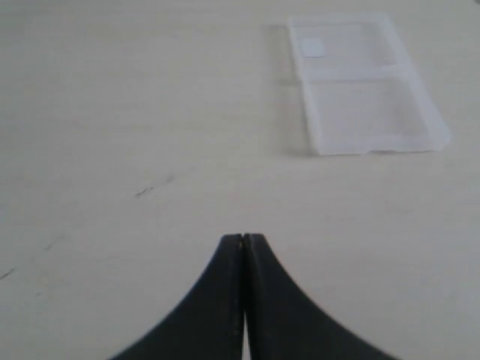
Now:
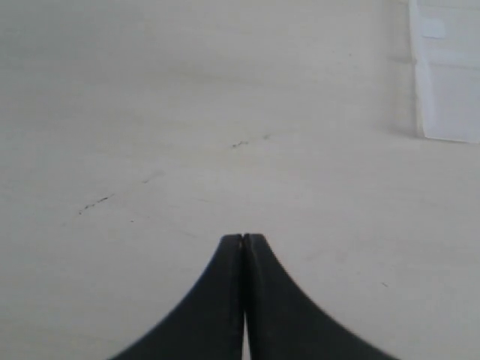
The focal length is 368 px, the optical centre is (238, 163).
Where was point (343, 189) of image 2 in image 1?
[249, 219]
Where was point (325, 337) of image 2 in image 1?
on the gripper
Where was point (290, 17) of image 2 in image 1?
[182, 54]
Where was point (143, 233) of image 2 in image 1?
[47, 309]
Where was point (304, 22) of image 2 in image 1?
[196, 57]
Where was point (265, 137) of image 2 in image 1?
[168, 180]
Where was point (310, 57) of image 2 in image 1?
[205, 92]
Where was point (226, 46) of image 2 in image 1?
[121, 91]
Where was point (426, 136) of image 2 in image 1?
[318, 153]
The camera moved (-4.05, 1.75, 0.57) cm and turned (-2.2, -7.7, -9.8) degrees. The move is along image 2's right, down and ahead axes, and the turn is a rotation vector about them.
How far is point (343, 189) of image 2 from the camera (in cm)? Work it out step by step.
Match in image 1: (249, 219)
Lens distortion: small
Without the rotation = (249, 219) rotated by (2.2, 7.7, 9.8) degrees = (290, 211)
Parallax in x = 290 − 343 = -53 px
Pixels from centre = 290 − 238 = 52 px
Depth = (focal length × move right − pixels from centre × move ahead) ÷ parallax = (368 × (-4.05) − 52 × 0.57) ÷ (-53) = (-1490.4 − 29.64) ÷ (-53) = -1520.04 ÷ (-53) = 28.7 cm
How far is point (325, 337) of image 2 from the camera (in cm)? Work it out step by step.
Match in image 1: it moves with the camera, so can't triangulate
Estimated depth ≈ 6.4 cm
